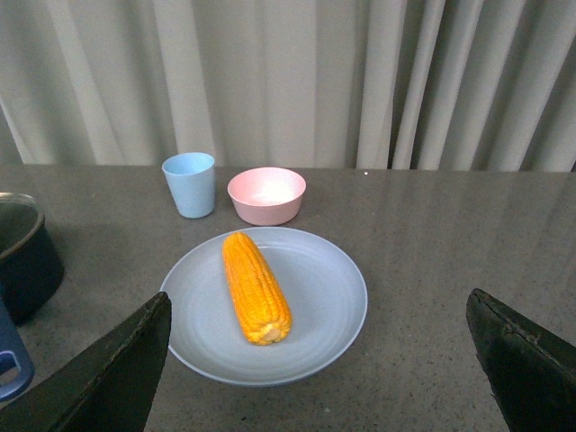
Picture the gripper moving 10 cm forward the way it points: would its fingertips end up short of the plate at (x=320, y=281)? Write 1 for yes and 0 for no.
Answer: 1
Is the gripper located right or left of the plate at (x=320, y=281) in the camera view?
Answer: Left
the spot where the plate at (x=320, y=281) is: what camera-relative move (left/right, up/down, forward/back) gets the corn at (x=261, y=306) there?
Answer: Right: 6.5 cm, up: 1.0 cm, forward: 8.6 cm
